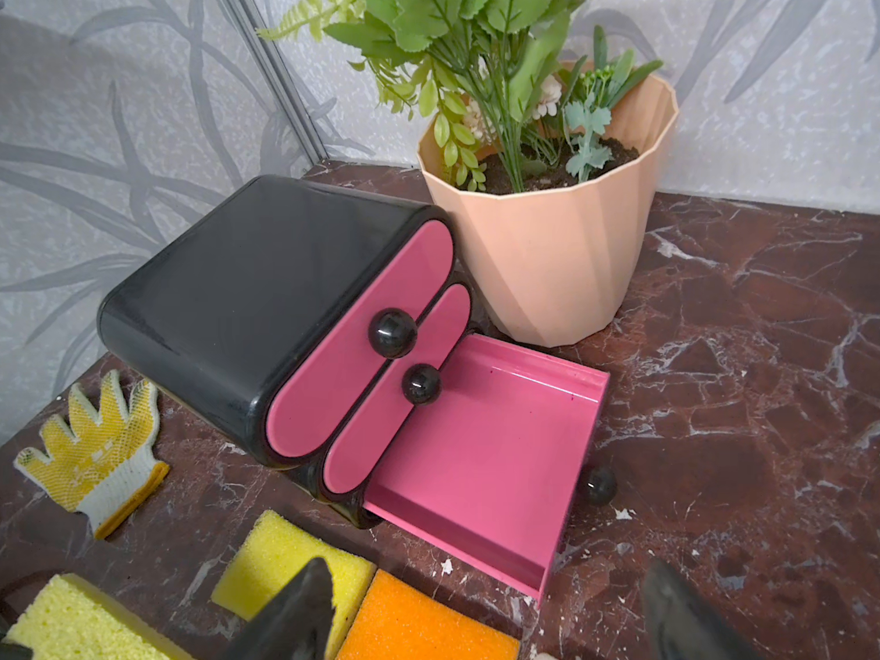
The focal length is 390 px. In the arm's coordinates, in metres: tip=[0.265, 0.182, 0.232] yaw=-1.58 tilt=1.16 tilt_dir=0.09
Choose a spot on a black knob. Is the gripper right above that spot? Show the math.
Black knob: at (393, 330)
Where the gripper would land: (553, 652)
Error right in the picture ≈ -0.072 m
Error up in the picture ≈ 0.140 m
Picture right, in the arm's axes = (cos(yaw), sin(yaw)) = (cos(-1.58), sin(-1.58)) = (-0.009, -1.000)
Picture up, in the arm's axes = (-sin(yaw), cos(yaw)) = (1.000, -0.009)
Move = error right × picture right + error up × picture up = -0.072 × (-0.009, -1.000) + 0.140 × (1.000, -0.009) = (0.141, 0.071) m
Target = tip + move = (0.265, 0.182) + (0.141, 0.071) = (0.406, 0.253) m
Distance to move = √(0.141² + 0.071²) = 0.158 m
Lined up (within 0.02 m)? 0.158 ≥ 0.02, so no
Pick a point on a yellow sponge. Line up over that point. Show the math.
Yellow sponge: at (277, 550)
Where the gripper would land: (553, 652)
Error right in the picture ≈ -0.219 m
Error up in the picture ≈ 0.064 m
Picture right, in the arm's axes = (cos(yaw), sin(yaw)) = (cos(-1.58), sin(-1.58)) = (-0.009, -1.000)
Picture up, in the arm's axes = (-sin(yaw), cos(yaw)) = (1.000, -0.009)
Move = error right × picture right + error up × picture up = -0.219 × (-0.009, -1.000) + 0.064 × (1.000, -0.009) = (0.066, 0.218) m
Target = tip + move = (0.265, 0.182) + (0.066, 0.218) = (0.331, 0.400) m
Distance to move = √(0.066² + 0.218²) = 0.228 m
Lined up before moving (within 0.02 m)? 0.228 ≥ 0.02, so no
